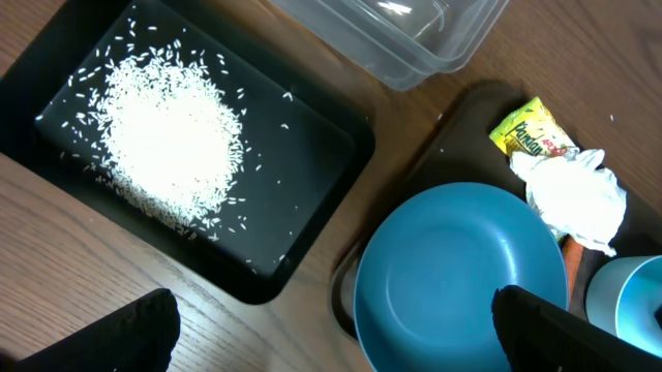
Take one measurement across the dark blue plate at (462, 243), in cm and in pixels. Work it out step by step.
Actual size: about 19.1 cm
Edges: (358, 277), (566, 277)
Size in pixels = 566 - 358 = 208 px
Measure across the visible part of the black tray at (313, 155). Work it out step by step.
Actual size: about 28.6 cm
Edges: (38, 36), (329, 217)
Size in pixels = sqrt((329 - 38)^2 + (217 - 36)^2) = 343 px
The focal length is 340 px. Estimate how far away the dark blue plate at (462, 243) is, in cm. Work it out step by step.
Distance from the camera = focal length * actual size / size in pixels = 340 * 19.1 / 208 = 31.2 cm
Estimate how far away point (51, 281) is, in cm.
29.1
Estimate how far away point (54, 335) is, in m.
0.29
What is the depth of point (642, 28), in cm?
38.8
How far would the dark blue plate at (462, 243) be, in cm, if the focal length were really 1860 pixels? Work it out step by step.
Distance from the camera = focal length * actual size / size in pixels = 1860 * 19.1 / 208 = 170.8 cm
